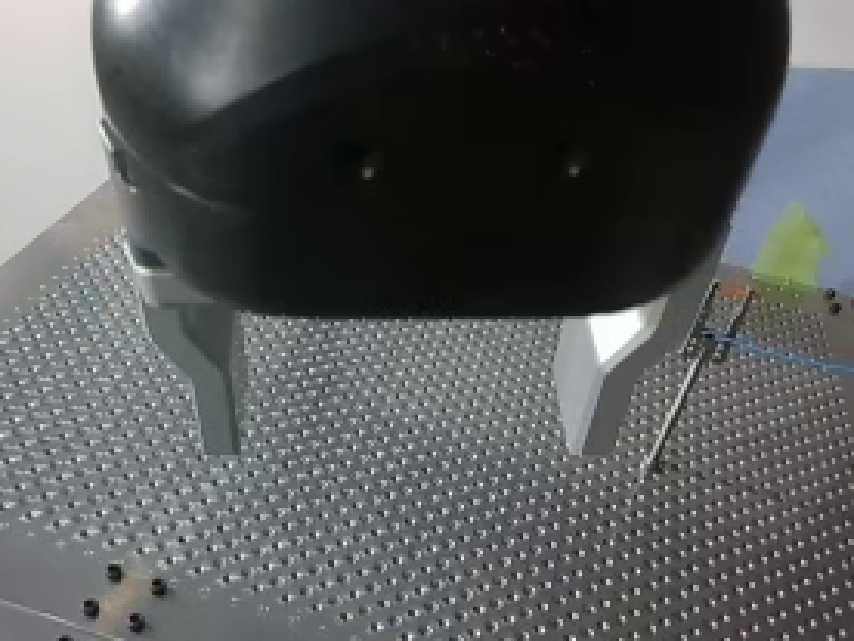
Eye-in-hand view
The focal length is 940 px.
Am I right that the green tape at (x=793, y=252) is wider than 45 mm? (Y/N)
Y
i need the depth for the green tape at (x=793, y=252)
The z-distance from the camera to the green tape at (x=793, y=252) is 1052 mm.
